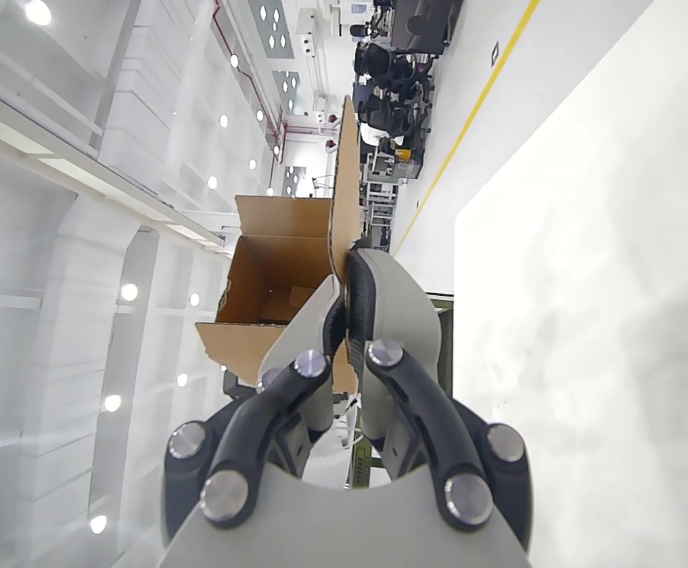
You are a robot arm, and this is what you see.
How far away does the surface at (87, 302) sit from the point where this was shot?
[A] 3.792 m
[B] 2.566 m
[A]
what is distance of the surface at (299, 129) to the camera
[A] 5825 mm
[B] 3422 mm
[A]
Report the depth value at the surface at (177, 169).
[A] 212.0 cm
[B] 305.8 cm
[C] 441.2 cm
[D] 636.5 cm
[C]
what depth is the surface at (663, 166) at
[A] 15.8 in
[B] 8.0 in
[B]
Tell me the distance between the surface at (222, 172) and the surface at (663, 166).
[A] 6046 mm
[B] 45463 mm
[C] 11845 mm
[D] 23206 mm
[A]
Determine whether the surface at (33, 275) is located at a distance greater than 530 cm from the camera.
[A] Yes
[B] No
[B]
